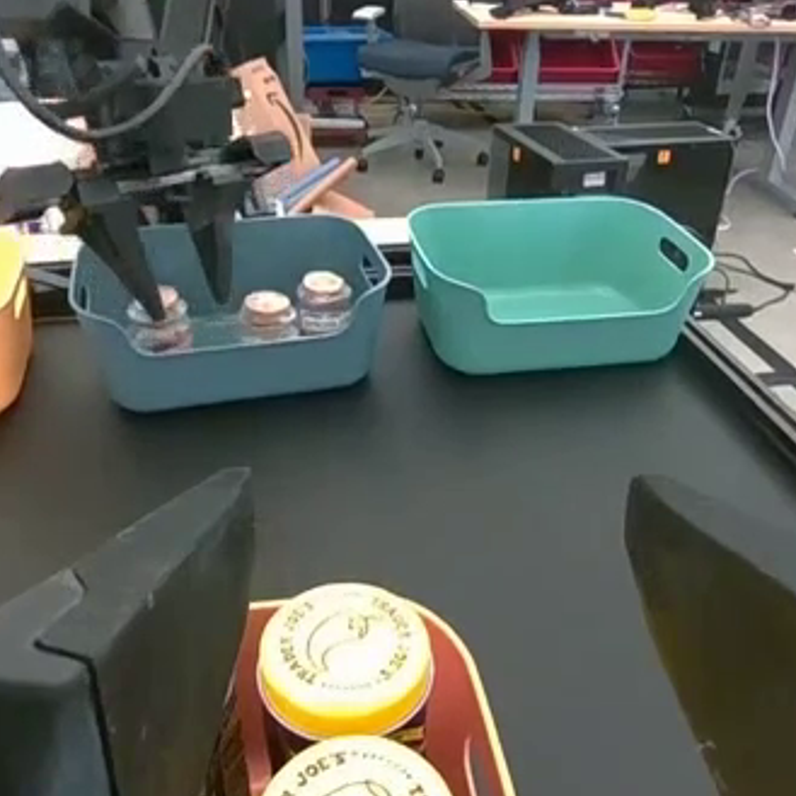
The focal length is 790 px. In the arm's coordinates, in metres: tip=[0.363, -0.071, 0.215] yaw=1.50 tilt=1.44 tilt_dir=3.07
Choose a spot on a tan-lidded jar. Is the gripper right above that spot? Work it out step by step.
Tan-lidded jar: at (344, 668)
Going straight down, the gripper lands: below the picture
Error right in the picture: about -0.018 m
Error up in the picture: about 0.063 m
Picture right, in the arm's axes = (cos(yaw), sin(yaw)) = (cos(1.50), sin(1.50)) = (0.071, 0.997)
Picture up, in the arm's axes = (-sin(yaw), cos(yaw)) = (-0.997, 0.071)
Move = error right * picture right + error up * picture up = -0.018 * (0.071, 0.997) + 0.063 * (-0.997, 0.071) = (-0.064, -0.013) m
Goal = tip + move = (0.363, -0.071) + (-0.064, -0.013) = (0.299, -0.084) m
Distance to move = sqrt((-0.064)^2 + (-0.013)^2) = 0.065 m
Lined up (within 0.02 m)? 0.065 >= 0.02, so no
